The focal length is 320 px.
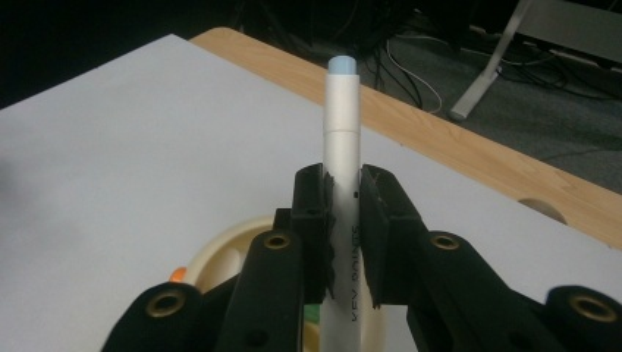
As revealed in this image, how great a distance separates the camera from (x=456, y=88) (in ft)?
4.93

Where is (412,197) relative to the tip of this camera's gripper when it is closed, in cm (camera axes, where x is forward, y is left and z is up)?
(19.1, -8.9, -1.4)

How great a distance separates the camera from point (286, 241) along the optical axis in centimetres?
7.1

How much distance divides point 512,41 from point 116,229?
2.07 metres

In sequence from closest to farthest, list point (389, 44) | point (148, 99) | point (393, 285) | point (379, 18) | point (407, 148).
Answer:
point (393, 285) → point (407, 148) → point (148, 99) → point (379, 18) → point (389, 44)

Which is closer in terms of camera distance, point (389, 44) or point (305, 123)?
point (305, 123)

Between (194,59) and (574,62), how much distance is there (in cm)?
196.8

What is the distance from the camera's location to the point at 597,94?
4.836 feet

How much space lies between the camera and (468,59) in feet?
5.47

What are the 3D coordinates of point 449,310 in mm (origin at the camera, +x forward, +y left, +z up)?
(54, -24, -23)

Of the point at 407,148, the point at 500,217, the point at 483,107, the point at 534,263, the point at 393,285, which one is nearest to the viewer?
the point at 393,285

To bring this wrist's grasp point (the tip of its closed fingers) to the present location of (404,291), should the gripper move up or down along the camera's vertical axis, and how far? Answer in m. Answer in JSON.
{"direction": "down", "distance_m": 0.021}

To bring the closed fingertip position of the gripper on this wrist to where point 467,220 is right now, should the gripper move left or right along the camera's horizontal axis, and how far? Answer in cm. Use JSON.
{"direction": "right", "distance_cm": 13.3}

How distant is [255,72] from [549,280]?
1.360ft

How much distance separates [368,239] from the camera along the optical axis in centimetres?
8.5

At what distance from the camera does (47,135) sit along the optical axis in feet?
1.14

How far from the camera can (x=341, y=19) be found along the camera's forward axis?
1450 mm

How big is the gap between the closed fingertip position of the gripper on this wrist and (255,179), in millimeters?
210

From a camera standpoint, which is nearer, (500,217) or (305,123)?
(500,217)

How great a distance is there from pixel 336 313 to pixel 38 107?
455mm

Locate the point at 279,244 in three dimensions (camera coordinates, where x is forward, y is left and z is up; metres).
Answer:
(0.072, 0.007, -0.015)

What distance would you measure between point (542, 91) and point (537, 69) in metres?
0.19

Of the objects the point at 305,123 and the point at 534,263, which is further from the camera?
the point at 305,123

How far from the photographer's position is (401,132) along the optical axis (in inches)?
15.42

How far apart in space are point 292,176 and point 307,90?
0.561 feet

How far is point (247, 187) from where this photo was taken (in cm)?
30.7

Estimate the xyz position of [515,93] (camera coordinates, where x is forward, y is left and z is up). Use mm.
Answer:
(1469, -951, 384)
